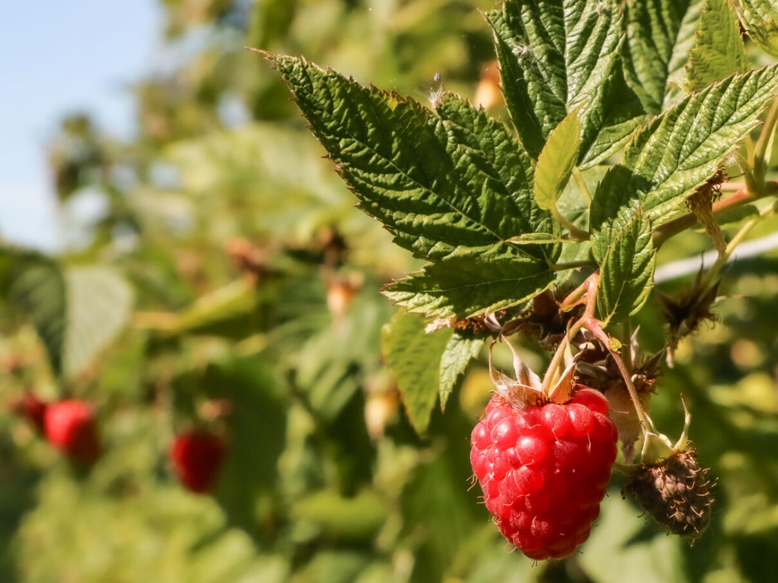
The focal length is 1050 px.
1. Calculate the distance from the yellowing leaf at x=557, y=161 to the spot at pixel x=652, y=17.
4.0 cm.
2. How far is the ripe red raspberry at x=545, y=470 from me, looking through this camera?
14.3 cm.
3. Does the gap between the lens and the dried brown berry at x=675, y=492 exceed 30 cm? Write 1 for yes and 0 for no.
0
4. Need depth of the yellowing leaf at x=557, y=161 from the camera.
14.0 cm.
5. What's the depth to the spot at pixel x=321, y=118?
14.3 cm.
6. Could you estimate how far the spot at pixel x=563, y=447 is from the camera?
14.2 cm.
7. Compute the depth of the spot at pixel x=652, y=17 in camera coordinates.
16.3 cm.
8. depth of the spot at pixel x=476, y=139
14.9 cm.
